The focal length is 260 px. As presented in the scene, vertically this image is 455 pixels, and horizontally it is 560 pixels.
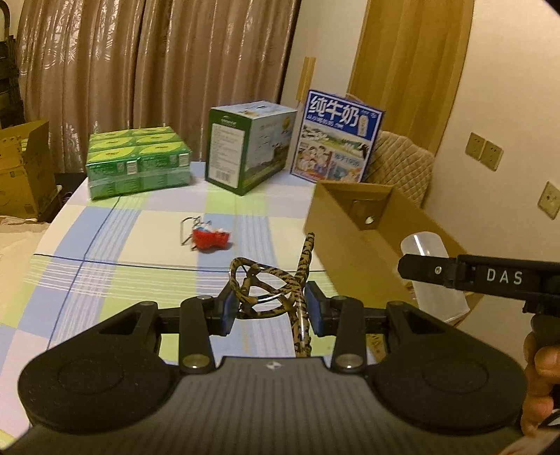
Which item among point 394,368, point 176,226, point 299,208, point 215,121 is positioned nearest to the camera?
point 394,368

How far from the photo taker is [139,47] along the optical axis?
106.0 cm

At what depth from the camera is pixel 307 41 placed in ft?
3.42

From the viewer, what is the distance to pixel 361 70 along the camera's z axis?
2.285 feet

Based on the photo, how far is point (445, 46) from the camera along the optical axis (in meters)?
0.66

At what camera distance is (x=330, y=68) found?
2.745 ft

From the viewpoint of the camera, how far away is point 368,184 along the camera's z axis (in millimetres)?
547

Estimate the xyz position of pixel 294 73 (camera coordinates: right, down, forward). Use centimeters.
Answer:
(11.0, -78.5, 121.5)

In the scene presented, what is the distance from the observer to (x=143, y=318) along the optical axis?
7.9cm

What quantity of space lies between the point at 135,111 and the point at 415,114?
142.8cm

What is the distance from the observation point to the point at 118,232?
1.513 ft

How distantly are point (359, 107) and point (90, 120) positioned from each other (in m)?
1.56

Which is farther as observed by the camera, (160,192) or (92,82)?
(92,82)

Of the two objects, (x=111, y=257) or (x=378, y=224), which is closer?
(x=111, y=257)

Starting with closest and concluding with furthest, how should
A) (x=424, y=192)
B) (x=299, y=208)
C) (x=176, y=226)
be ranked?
(x=176, y=226), (x=299, y=208), (x=424, y=192)

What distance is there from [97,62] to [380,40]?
4.894 feet

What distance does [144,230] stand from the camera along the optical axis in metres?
0.48

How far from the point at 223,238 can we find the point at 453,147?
3.181 ft

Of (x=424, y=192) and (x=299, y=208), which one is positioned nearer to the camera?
(x=299, y=208)

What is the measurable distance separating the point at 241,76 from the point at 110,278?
1.34 meters

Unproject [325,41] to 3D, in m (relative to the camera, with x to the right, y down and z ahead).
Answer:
(0.214, -0.738, 0.867)

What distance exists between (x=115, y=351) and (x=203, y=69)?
1559mm

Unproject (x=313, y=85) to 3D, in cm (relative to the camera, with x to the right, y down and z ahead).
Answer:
(16.9, -58.4, 99.9)
